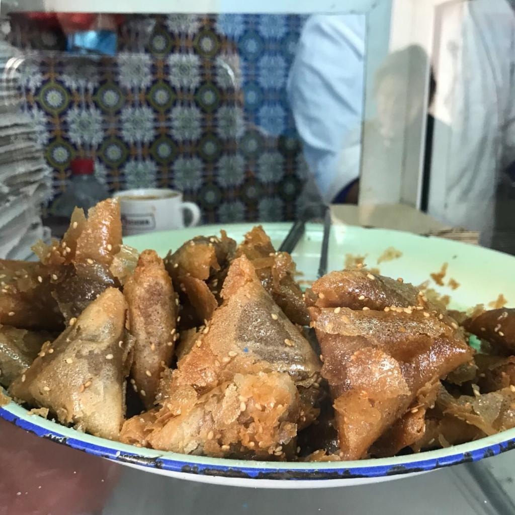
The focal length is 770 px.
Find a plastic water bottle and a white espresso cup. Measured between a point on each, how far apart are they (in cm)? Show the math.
Plastic water bottle: pixel (77, 195), depth ≈ 82.2 cm
White espresso cup: pixel (154, 210), depth ≈ 79.6 cm
Difference in the image plane ≈ 8.8 cm
Depth difference = 82.2 - 79.6 = 2.6 cm
Distance = sqrt(difference in the image plane^2 + depth difference^2) = sqrt(8.8^2 + 2.6^2) = 9.2 cm
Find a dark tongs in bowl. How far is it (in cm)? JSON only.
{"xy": [301, 230], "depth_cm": 75.7}
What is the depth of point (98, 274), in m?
0.537
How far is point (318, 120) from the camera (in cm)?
90.2
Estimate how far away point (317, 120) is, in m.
0.903
